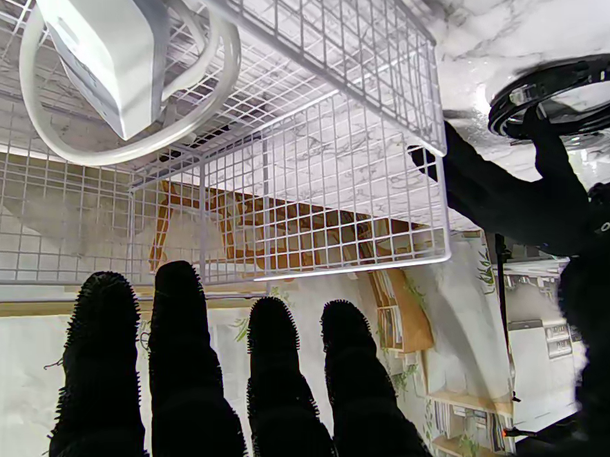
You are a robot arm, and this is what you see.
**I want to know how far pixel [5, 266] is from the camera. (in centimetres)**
The camera is 56.5 cm from pixel [5, 266].

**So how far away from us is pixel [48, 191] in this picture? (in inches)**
I'd estimate 24.8 in.

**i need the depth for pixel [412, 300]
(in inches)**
About 48.2 in from the camera.

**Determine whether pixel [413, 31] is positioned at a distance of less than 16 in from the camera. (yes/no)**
yes

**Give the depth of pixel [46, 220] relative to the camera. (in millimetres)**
617 mm or so.

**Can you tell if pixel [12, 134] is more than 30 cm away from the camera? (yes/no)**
yes

